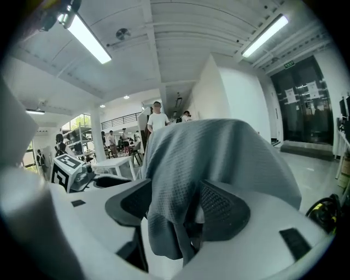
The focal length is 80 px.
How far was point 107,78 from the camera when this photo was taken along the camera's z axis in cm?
154.1

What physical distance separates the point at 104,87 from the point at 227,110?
11.312ft

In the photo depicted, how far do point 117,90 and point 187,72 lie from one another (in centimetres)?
232.3

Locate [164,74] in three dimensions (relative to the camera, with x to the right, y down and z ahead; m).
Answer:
(-0.293, -1.950, 2.066)

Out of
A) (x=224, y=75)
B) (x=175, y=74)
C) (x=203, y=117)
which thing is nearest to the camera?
(x=224, y=75)

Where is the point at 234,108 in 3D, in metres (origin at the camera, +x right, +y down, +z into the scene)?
(1.229, -0.648, 1.410)

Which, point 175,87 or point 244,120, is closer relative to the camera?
point 244,120

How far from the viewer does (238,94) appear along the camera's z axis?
4.590 ft

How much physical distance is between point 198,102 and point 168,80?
4.441ft

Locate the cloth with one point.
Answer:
(219, 158)

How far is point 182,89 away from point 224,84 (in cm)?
218.0

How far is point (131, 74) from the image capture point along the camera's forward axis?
1.753m

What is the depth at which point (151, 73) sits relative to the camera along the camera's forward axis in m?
1.906

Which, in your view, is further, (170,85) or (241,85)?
(170,85)

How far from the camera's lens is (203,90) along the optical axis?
2293 mm

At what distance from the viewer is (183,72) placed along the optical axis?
2065mm

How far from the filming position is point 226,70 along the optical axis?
4.467 feet

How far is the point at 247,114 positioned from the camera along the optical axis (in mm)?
1425
